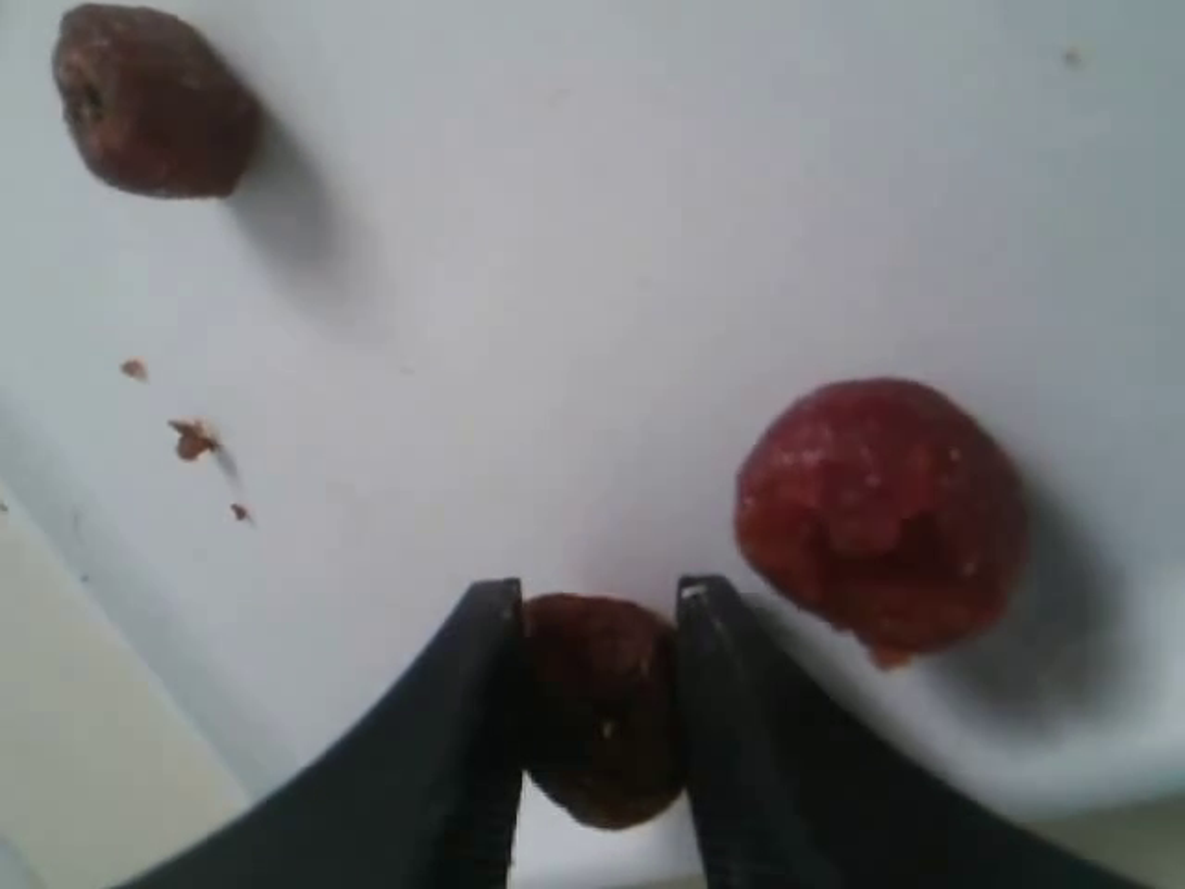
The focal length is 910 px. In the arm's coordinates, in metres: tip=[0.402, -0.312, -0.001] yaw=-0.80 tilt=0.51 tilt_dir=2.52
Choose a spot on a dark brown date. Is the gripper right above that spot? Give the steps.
Dark brown date: pixel (597, 706)
Spot straight below the gripper: (602, 645)
Offset right in the picture ~ 0.006 m
Offset up in the picture ~ 0.003 m
Picture right, in the arm's axes = (cos(yaw), sin(yaw)) = (cos(-0.80), sin(-0.80)) = (0.697, -0.717)
Picture up, in the arm's axes = (-sin(yaw), cos(yaw)) = (0.717, 0.697)
Move = offset right * picture right + offset up * picture up = 0.006 * (0.697, -0.717) + 0.003 * (0.717, 0.697) = (0.006, -0.002) m
Target = tip + move = (0.402, -0.312) + (0.006, -0.002) = (0.408, -0.314) m
Length of the move = sqrt(0.006**2 + (-0.002)**2) = 0.006 m
Lined up (within 0.02 m)? 0.006 < 0.02, so yes
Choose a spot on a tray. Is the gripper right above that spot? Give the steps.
Tray: pixel (611, 223)
Spot straight below the gripper: (602, 645)
Offset right in the picture ~ -0.006 m
Offset up in the picture ~ 0.052 m
Picture right, in the arm's axes = (cos(yaw), sin(yaw)) = (cos(-0.80), sin(-0.80)) = (0.697, -0.717)
Picture up, in the arm's axes = (-sin(yaw), cos(yaw)) = (0.717, 0.697)
Move = offset right * picture right + offset up * picture up = -0.006 * (0.697, -0.717) + 0.052 * (0.717, 0.697) = (0.033, 0.041) m
Target = tip + move = (0.402, -0.312) + (0.033, 0.041) = (0.435, -0.271) m
Length of the move = sqrt(0.033**2 + 0.041**2) = 0.053 m
Lined up (within 0.02 m)? 0.053 >= 0.02, so no
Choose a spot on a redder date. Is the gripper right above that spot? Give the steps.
Redder date: pixel (880, 510)
Spot straight below the gripper: (602, 645)
Offset right in the picture ~ 0.033 m
Offset up in the picture ~ 0.035 m
Picture right, in the arm's axes = (cos(yaw), sin(yaw)) = (cos(-0.80), sin(-0.80)) = (0.697, -0.717)
Picture up, in the arm's axes = (-sin(yaw), cos(yaw)) = (0.717, 0.697)
Move = offset right * picture right + offset up * picture up = 0.033 * (0.697, -0.717) + 0.035 * (0.717, 0.697) = (0.048, 0.001) m
Target = tip + move = (0.402, -0.312) + (0.048, 0.001) = (0.450, -0.311) m
Length of the move = sqrt(0.048**2 + 0.001**2) = 0.048 m
Lined up (within 0.02 m)? 0.048 >= 0.02, so no
